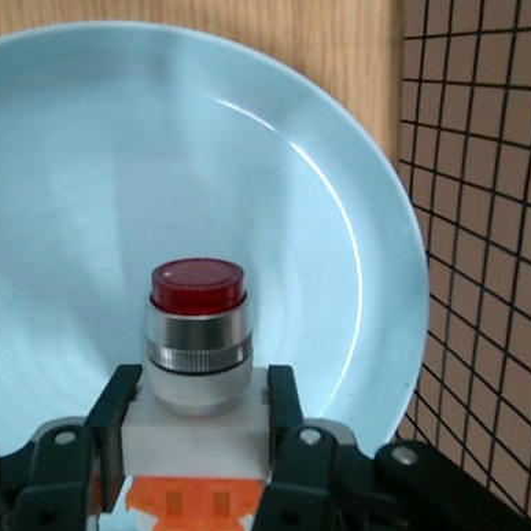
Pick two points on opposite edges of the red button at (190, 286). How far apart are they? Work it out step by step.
Physical size ≈ 2.2 cm
Endpoints: (152, 286), (243, 286)
Size in pixels = 243 - 152 = 91 px
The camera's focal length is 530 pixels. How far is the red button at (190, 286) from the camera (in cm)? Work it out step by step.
Distance from the camera = focal length × physical size / size in pixels = 530 × 2.2 / 91 = 12.8 cm
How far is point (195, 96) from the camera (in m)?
0.148
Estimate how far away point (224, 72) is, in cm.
14.2
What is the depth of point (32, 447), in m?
0.120
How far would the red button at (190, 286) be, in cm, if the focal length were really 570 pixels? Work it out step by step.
Distance from the camera = focal length × physical size / size in pixels = 570 × 2.2 / 91 = 13.8 cm
